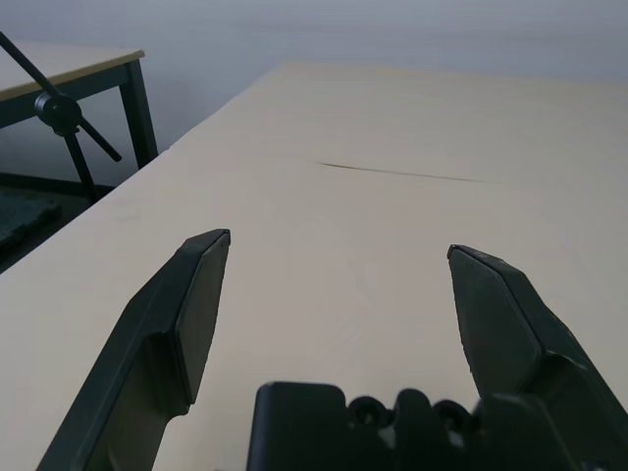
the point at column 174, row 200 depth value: 36 cm.
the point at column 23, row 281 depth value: 27 cm.
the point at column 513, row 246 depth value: 28 cm.
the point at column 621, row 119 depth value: 48 cm.
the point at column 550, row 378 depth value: 7 cm.
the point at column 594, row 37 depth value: 84 cm.
